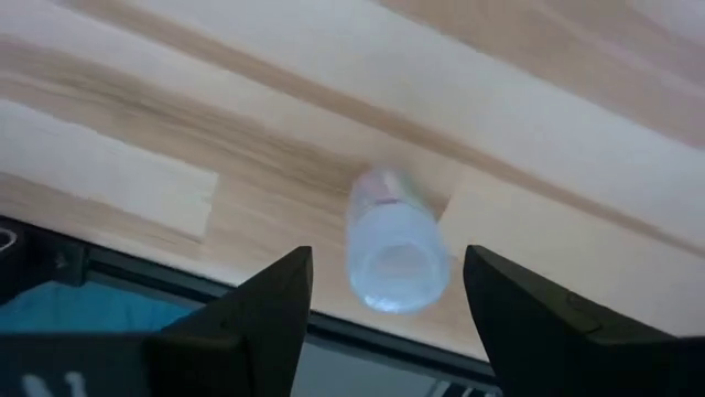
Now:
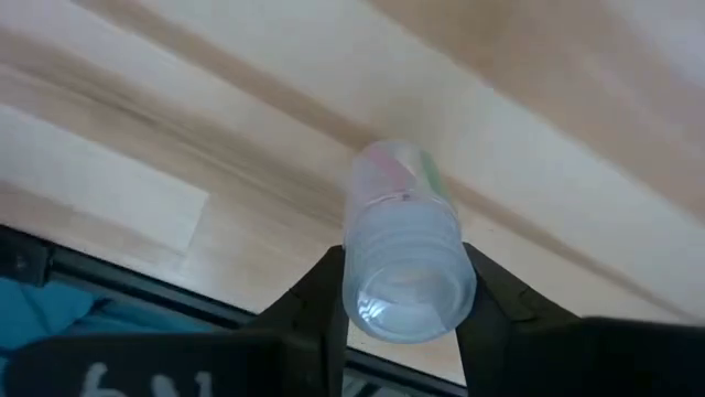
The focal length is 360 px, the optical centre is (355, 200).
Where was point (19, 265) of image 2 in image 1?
[60, 265]
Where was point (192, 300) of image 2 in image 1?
[213, 287]
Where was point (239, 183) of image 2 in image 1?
[243, 162]
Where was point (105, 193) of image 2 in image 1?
[128, 187]
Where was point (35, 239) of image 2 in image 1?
[72, 240]
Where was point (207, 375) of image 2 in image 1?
on the gripper
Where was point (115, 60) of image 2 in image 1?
[127, 61]
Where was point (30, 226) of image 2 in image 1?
[67, 228]
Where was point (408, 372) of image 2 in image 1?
[435, 350]
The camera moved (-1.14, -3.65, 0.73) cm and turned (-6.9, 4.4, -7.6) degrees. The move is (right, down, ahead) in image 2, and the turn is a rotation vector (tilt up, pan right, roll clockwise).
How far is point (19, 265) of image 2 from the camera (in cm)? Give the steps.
Same point in image 1: (60, 265)
Lens distortion: small
Corrected for the turn = (60, 265) rotated by (6.9, -4.4, 7.6) degrees = (10, 180)
Parallax in y = 180 − 265 = -85 px
Pixels from centre = 180 − 200 = -20 px
Depth = (focal length × move down − pixels from centre × move ahead) ÷ parallax = (360 × (-3.65) − (-20) × 0.73) ÷ (-85) = (-1314 − (-14.6)) ÷ (-85) = -1299.4 ÷ (-85) = 15.3 cm
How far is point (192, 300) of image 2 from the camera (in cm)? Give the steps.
Same point in image 1: (213, 287)
Lens distortion: small
Corrected for the turn = (213, 287) rotated by (6.9, -4.4, 7.6) degrees = (175, 223)
Parallax in y = 223 − 300 = -77 px
Pixels from centre = 223 − 200 = 23 px
Depth = (focal length × move down − pixels from centre × move ahead) ÷ parallax = (360 × (-3.65) − 23 × 0.73) ÷ (-77) = (-1314 − 16.79) ÷ (-77) = -1330.79 ÷ (-77) = 17.3 cm
